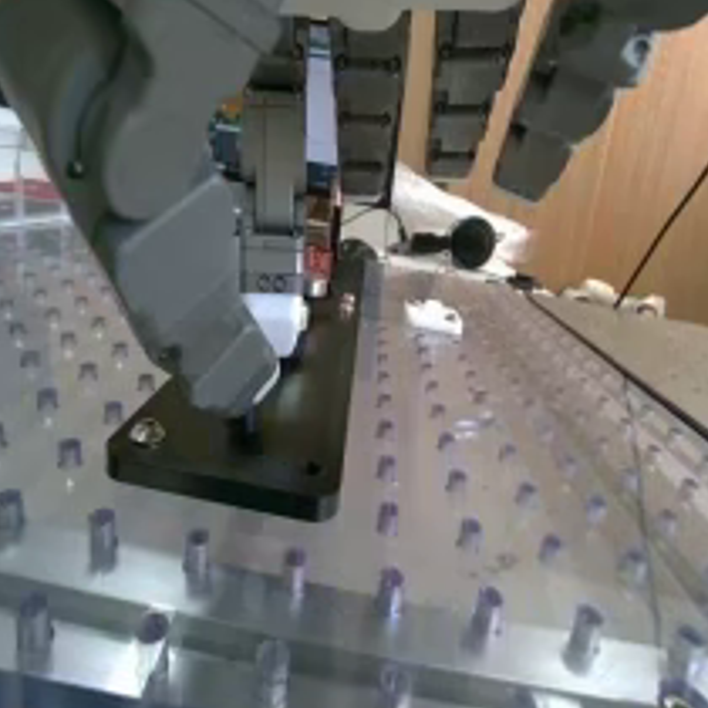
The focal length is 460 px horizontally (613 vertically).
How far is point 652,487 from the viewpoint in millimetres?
182

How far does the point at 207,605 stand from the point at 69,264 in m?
0.288

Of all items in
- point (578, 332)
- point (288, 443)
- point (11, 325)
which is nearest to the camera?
point (288, 443)

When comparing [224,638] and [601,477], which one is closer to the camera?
[224,638]

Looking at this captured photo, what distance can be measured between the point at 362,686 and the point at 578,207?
3.010 metres

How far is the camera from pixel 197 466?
13.1 centimetres

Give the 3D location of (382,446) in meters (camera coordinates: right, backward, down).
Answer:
(0.011, -0.175, 0.026)

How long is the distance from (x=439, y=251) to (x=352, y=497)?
1088mm

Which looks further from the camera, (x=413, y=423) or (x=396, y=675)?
(x=413, y=423)

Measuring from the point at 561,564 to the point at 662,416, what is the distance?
6.36 inches

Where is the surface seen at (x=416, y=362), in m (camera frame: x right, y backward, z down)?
(0.035, -0.261, 0.004)

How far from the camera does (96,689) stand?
0.274ft

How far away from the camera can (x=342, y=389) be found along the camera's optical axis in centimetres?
19.0

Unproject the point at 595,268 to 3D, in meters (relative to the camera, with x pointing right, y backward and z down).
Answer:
(1.460, -2.796, -0.393)

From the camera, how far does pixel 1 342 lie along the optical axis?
198 millimetres

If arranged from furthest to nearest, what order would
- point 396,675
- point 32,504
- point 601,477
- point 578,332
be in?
1. point 578,332
2. point 601,477
3. point 32,504
4. point 396,675

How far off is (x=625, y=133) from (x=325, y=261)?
2963 mm

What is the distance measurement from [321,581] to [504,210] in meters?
2.782

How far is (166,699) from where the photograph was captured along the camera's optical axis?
0.084 meters

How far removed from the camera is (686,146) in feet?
8.919

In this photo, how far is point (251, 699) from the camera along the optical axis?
3.43 inches

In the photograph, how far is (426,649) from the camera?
102mm

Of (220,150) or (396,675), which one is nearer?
(396,675)
